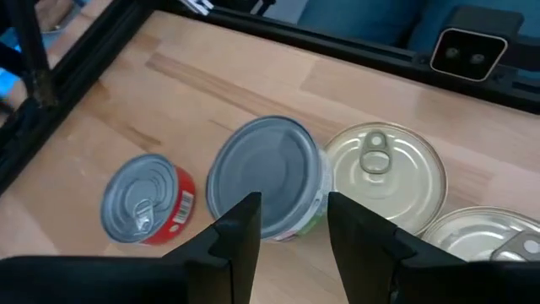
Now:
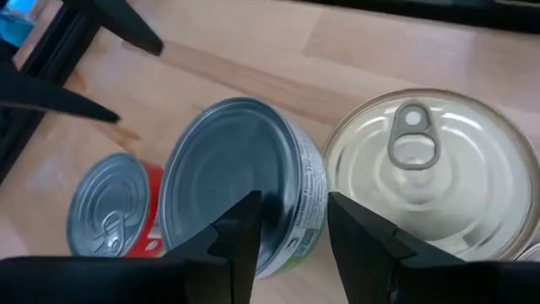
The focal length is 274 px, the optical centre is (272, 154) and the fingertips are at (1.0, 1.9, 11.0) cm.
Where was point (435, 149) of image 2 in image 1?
[389, 161]
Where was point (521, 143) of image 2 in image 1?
[437, 160]
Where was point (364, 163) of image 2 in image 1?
[344, 168]
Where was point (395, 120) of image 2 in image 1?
[365, 141]
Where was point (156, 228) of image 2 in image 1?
[181, 214]
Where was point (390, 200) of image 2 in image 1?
[359, 192]
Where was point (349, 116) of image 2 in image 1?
[335, 136]
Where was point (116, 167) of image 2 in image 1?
[148, 165]
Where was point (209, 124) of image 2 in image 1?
[250, 133]
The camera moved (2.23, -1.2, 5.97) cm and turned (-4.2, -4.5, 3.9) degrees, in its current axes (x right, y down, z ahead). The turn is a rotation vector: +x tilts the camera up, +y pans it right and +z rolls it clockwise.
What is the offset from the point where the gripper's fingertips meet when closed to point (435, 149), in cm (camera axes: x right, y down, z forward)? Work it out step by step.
Same point in image 1: (389, 161)
Lens distortion: small
Corrected for the turn = (389, 161) rotated by (4.2, 4.5, -3.9) degrees = (415, 132)
Disparity in x = 415 − 435 = -20 px
Pixels from centre = 415 − 272 = 143 px
Depth = (focal length × move right − pixels from centre × move ahead) ÷ disparity = (274 × 2.23 − 143 × 5.97) ÷ (-20) = (611.02 − 853.71) ÷ (-20) = -242.69 ÷ (-20) = 12.1 cm
Right of the camera = (x − centre x) × depth ÷ focal length = (435 − 272) × 12.1 ÷ 274 = 7.2 cm
Down from the camera = (y − centre y) × depth ÷ focal length = (149 − 154) × 12.1 ÷ 274 = -0.2 cm
From the fingertips = (right, down, depth) − fingertips = (7.2, -0.2, 12.1) − (1.0, 1.9, 11.0) = (6.2, -2.1, 1.1) cm
Between the fingers? no
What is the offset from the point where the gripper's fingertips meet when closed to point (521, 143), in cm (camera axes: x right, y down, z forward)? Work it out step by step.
Same point in image 1: (437, 160)
Lens distortion: small
Corrected for the turn = (437, 160) rotated by (4.2, 4.5, -3.9) degrees = (468, 127)
Disparity in x = 468 − 521 = -53 px
Pixels from centre = 468 − 272 = 196 px
Depth = (focal length × move right − pixels from centre × move ahead) ÷ disparity = (274 × 2.23 − 196 × 5.97) ÷ (-53) = (611.02 − 1170.12) ÷ (-53) = -559.1 ÷ (-53) = 10.5 cm
Right of the camera ≈ 9.7 cm
Down from the camera ≈ -0.4 cm
From the fingertips = (right, down, depth) − fingertips = (9.7, -0.4, 10.5) − (1.0, 1.9, 11.0) = (8.7, -2.3, -0.5) cm
Between the fingers? no
